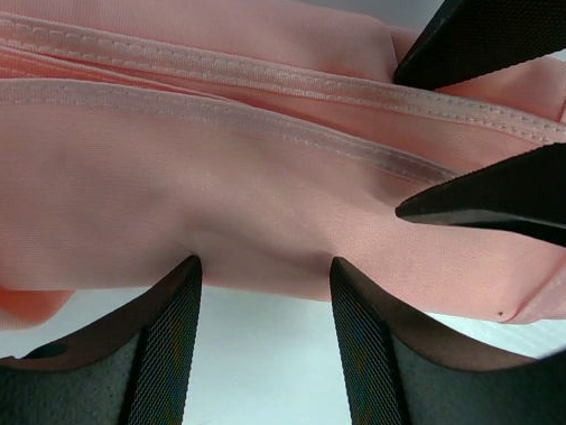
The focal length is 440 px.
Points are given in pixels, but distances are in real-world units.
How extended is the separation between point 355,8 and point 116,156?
82 mm

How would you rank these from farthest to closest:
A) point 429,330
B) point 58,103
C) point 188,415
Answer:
1. point 188,415
2. point 58,103
3. point 429,330

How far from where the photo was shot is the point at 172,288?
4.47 inches

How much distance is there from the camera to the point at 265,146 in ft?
0.417

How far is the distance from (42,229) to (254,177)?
0.065 metres

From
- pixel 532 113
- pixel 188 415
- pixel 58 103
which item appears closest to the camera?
pixel 58 103

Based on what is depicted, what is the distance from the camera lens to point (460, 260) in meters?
0.155

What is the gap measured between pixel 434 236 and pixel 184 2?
0.345ft

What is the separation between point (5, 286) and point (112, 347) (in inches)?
3.10

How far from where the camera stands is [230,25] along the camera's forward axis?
116mm

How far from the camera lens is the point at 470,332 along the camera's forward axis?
19.0cm

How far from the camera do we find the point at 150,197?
0.130 m

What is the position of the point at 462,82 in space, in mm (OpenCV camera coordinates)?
(53, -39, 131)

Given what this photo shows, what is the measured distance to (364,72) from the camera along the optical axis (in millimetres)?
125

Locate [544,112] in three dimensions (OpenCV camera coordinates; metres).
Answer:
(0.080, -0.030, 0.135)

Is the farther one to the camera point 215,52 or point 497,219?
point 215,52

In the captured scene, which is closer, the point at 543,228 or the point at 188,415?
the point at 543,228

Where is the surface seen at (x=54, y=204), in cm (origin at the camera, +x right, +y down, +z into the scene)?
(-6.6, -0.2, 12.6)

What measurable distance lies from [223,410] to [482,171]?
0.480 feet

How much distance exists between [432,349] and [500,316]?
110mm

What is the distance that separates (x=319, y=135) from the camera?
0.127m

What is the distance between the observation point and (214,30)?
0.378ft
